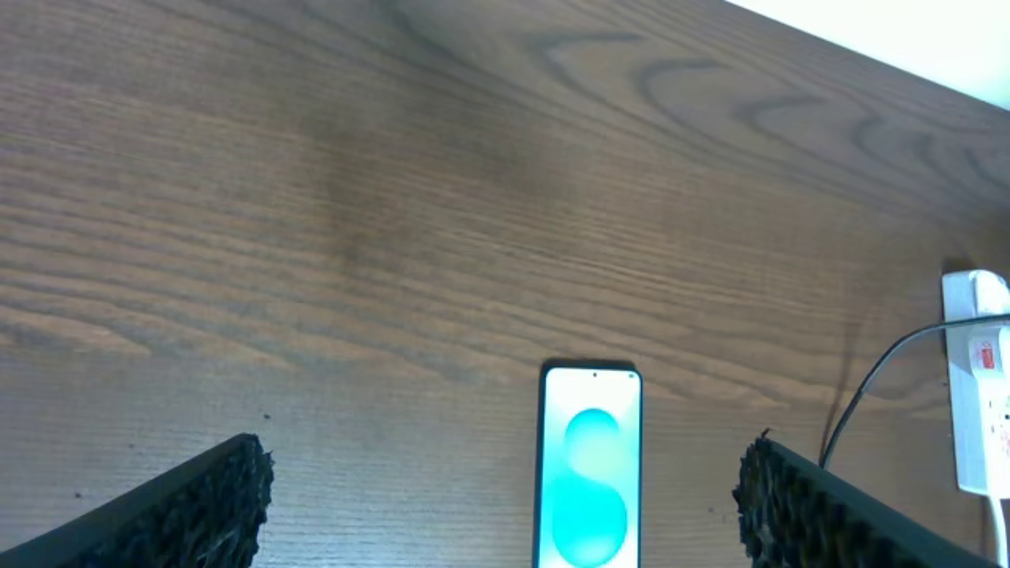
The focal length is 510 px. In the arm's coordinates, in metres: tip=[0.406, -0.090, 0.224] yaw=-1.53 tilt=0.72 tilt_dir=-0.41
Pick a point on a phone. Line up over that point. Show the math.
Phone: at (587, 526)
Spot straight below the gripper: (369, 403)
Gap right in the picture ≈ 0.143 m
Gap up in the picture ≈ -0.080 m
Picture right, in the arm's axes = (cos(yaw), sin(yaw)) = (cos(-1.53), sin(-1.53)) = (0.041, -0.999)
Picture up, in the arm's axes = (-sin(yaw), cos(yaw)) = (0.999, 0.041)
Move = gap right × picture right + gap up × picture up = 0.143 × (0.041, -0.999) + (-0.080) × (0.999, 0.041) = (-0.074, -0.146) m
New position = tip + move = (0.406, -0.090) + (-0.074, -0.146) = (0.332, -0.236) m
Distance to move = √((-0.074)² + (-0.146)²) = 0.164 m
Lined up already (within 0.02 m)? 0.164 ≥ 0.02, so no
